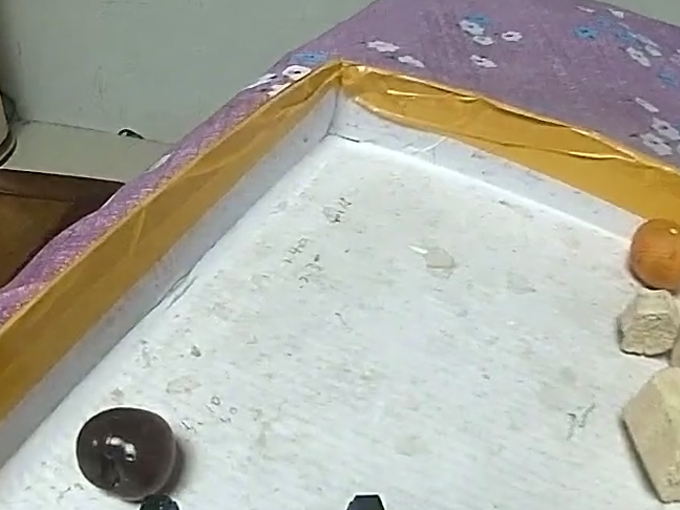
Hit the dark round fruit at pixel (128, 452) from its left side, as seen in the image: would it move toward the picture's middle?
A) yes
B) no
A) yes

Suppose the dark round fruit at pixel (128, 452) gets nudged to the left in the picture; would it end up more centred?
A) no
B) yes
A) no

